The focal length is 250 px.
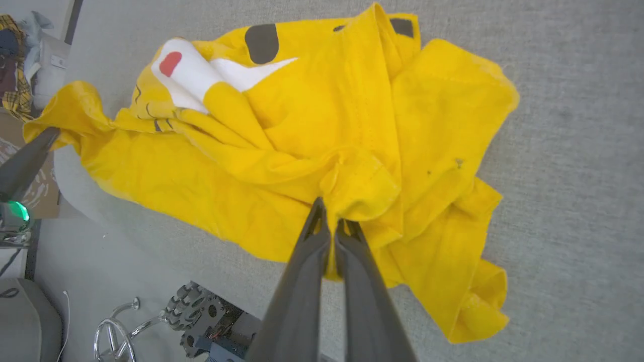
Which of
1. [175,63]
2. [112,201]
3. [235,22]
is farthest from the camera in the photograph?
[112,201]

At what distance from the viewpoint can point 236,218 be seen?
0.595 ft

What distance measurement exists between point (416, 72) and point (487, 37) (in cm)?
5.5

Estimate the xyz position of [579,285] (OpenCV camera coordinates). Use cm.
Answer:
(11.8, 4.9, 10.7)

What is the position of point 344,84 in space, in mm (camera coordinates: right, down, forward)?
(11, -45, 117)

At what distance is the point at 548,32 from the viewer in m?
0.113

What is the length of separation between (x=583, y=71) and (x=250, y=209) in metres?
0.197

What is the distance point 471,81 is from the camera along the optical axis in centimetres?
10.2

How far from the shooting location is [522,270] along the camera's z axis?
0.117m

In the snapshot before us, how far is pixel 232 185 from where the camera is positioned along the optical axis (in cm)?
18.6

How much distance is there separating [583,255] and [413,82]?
0.110 m

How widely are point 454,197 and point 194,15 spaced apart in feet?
0.909

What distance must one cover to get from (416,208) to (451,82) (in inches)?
2.18

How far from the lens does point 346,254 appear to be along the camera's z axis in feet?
0.243

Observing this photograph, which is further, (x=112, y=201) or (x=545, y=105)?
(x=112, y=201)

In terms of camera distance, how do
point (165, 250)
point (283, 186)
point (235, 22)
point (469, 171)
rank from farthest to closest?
point (165, 250)
point (235, 22)
point (283, 186)
point (469, 171)

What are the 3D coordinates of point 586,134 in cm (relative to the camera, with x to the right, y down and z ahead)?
(11.9, -2.0, 10.6)

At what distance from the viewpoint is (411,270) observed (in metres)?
0.121

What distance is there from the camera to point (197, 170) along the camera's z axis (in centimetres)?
20.5

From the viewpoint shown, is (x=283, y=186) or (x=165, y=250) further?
(x=165, y=250)

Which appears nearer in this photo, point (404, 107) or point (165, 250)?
point (404, 107)

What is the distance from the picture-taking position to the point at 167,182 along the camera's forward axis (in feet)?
0.736

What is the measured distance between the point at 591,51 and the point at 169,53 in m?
0.237
